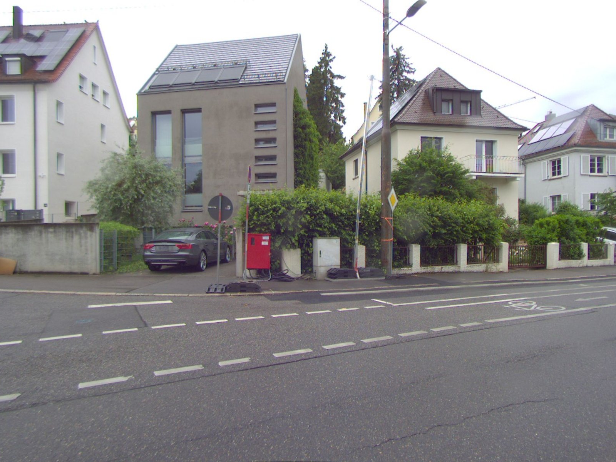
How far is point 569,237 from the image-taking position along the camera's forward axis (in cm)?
1887

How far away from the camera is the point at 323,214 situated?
38.5ft

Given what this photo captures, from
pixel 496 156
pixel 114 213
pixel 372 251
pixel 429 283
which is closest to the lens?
pixel 429 283

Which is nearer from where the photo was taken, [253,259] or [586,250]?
[253,259]

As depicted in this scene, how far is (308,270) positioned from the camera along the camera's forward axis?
1154 cm

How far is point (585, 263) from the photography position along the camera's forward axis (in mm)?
18830

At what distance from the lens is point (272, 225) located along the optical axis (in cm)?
1134

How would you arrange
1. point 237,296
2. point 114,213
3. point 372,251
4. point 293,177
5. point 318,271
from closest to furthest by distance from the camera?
point 237,296, point 318,271, point 372,251, point 114,213, point 293,177

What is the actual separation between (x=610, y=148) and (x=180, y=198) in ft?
115

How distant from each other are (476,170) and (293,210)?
16.7 metres

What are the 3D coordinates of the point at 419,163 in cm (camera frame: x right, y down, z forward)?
(539, -318, 1865)

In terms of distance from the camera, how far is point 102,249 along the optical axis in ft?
41.4

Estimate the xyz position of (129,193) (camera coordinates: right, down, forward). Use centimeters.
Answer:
(-699, -140, 1461)

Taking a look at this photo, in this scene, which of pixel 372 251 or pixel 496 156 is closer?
pixel 372 251

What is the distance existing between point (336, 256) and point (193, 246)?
4.45m

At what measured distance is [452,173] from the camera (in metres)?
18.9

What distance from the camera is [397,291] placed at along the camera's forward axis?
9689 mm

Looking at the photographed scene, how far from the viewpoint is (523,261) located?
17.3 metres

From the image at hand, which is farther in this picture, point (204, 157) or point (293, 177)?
point (293, 177)

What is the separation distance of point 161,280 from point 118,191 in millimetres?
6258

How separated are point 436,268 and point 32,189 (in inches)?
874

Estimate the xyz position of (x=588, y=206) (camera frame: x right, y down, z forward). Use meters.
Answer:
(21.96, -1.85, 30.55)

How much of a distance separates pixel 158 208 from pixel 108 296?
7.99m
